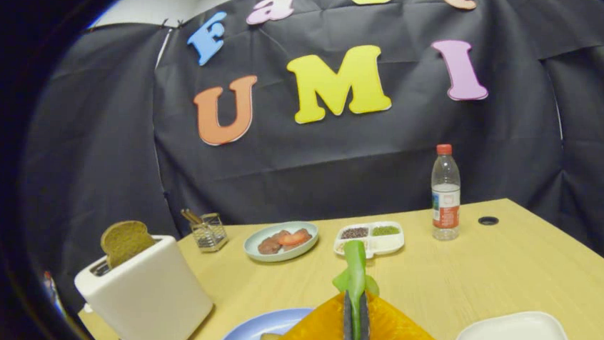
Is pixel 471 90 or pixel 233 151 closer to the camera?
pixel 471 90

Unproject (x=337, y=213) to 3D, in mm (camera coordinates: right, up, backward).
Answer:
(128, -186, -833)

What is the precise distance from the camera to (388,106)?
0.741 meters

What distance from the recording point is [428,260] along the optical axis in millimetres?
353

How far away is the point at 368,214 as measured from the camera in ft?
2.624

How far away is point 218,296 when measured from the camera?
1.255 feet

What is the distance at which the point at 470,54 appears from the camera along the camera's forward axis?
589 mm

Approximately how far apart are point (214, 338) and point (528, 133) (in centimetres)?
113.8

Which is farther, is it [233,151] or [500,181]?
[233,151]

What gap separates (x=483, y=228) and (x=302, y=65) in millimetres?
869

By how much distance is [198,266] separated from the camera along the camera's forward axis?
1.776 ft

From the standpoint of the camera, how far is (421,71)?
680 millimetres

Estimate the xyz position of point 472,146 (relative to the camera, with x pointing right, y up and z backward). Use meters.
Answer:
(0.593, 0.114, -0.650)

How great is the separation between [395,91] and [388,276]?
688mm

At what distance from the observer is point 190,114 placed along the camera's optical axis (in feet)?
3.136

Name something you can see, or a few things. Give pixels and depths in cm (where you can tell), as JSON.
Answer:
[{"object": "toaster", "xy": [148, 300]}, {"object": "blue plate", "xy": [251, 339], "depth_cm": 22.9}, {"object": "leafy greens", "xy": [354, 269]}]

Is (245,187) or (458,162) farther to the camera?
(245,187)

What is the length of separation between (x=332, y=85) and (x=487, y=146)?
632 millimetres
